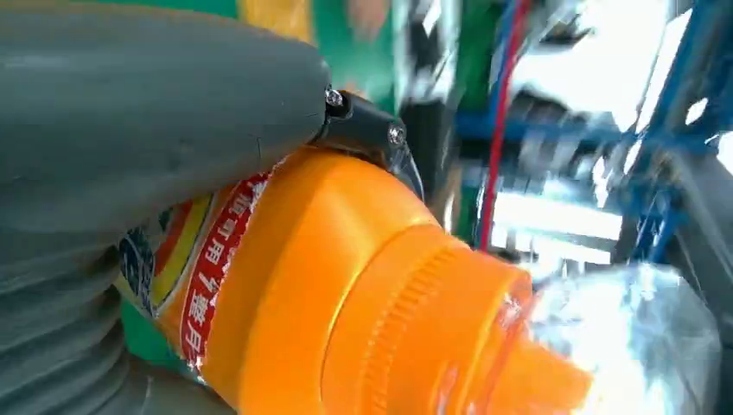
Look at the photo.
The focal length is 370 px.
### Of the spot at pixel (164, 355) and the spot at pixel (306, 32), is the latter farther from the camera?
Yes

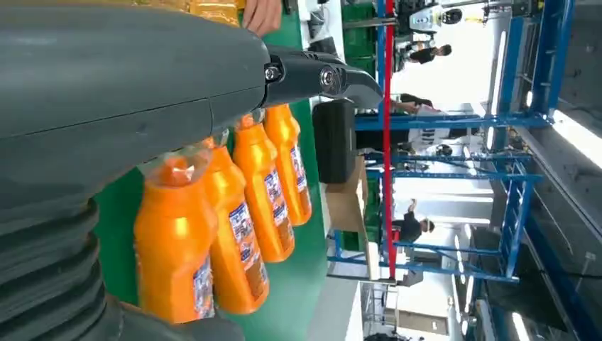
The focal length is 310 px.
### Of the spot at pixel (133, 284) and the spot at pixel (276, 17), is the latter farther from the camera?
Yes

